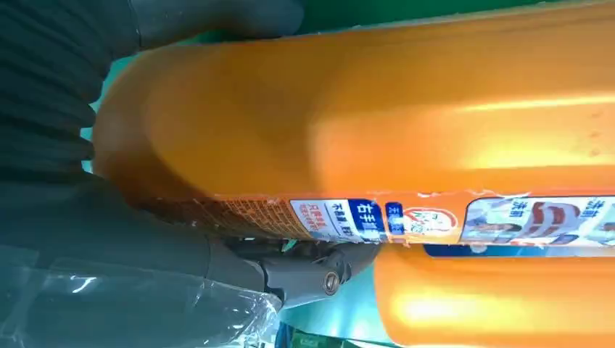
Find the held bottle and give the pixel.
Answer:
(376, 131)

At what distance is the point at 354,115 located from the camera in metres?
0.078

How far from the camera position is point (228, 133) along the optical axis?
0.089 meters

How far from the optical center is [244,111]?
8.7 centimetres
